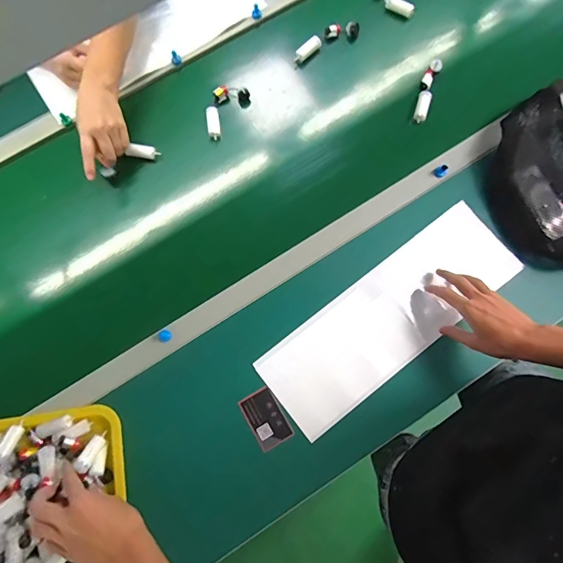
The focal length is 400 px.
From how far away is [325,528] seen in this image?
132.7 cm

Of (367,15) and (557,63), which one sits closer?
(367,15)

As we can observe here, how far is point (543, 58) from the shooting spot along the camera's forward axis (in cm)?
105.6

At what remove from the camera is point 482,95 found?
1313 mm

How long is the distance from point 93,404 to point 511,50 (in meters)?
1.318

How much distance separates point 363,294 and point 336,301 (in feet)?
0.153

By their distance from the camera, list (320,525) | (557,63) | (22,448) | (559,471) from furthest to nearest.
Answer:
(320,525) → (557,63) → (22,448) → (559,471)

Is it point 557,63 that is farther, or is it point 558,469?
point 557,63

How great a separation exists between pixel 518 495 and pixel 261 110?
69.8 centimetres

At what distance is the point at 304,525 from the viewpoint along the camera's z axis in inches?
52.03

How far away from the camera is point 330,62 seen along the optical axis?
777 millimetres

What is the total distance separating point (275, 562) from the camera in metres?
1.268

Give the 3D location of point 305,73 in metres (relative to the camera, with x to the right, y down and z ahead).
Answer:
(0.046, -0.404, 0.776)

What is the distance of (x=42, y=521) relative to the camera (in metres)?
0.466

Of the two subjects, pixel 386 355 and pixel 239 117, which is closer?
pixel 386 355

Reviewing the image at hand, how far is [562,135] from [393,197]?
0.282 metres

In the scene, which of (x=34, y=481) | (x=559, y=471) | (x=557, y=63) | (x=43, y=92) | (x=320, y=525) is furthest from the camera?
(x=320, y=525)

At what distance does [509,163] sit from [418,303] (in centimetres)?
26.6

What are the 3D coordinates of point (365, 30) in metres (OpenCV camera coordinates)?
(0.169, -0.504, 0.805)

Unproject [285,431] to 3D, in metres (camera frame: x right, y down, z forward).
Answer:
(0.006, 0.232, 0.620)

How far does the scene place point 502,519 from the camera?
32.2cm

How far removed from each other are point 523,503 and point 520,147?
1.763 feet

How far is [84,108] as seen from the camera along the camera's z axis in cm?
63.0
